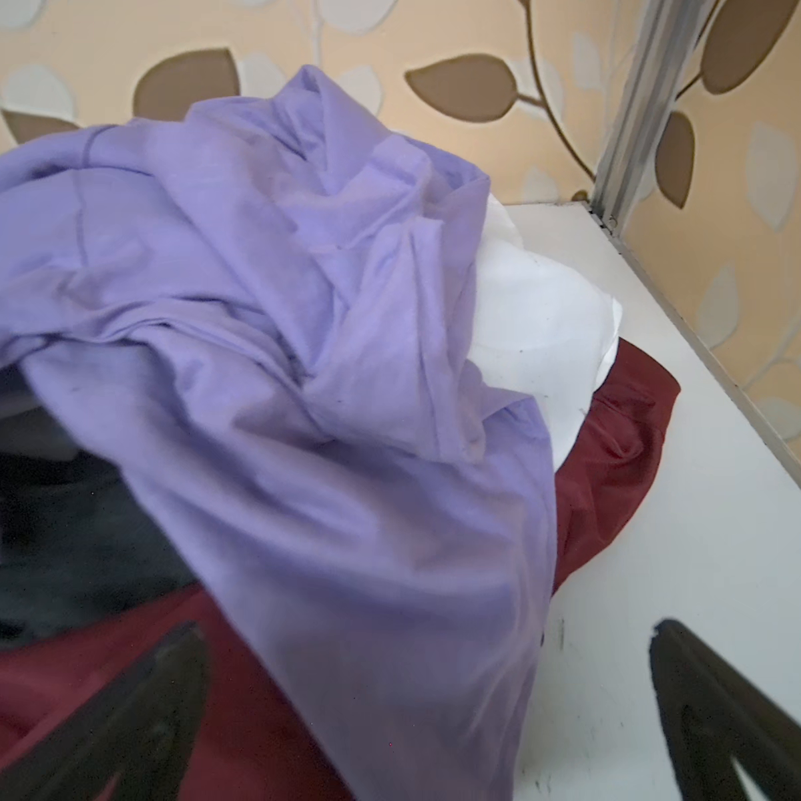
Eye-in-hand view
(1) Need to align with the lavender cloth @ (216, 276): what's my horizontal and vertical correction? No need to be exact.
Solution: left 7 centimetres and up 5 centimetres
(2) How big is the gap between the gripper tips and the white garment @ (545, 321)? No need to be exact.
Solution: about 20 centimetres
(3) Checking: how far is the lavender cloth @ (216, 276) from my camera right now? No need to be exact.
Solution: about 17 centimetres
